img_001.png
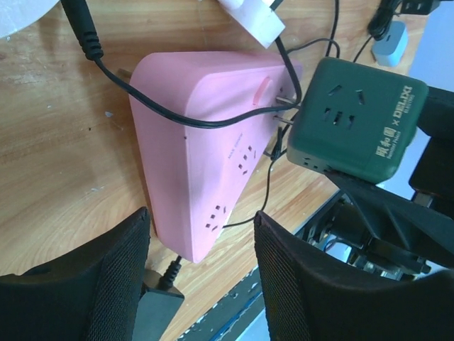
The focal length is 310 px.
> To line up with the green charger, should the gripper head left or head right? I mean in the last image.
right
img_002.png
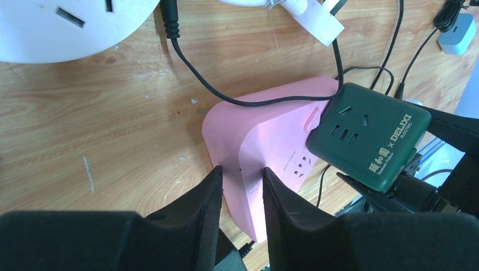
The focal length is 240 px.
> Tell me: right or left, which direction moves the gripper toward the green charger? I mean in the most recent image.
right
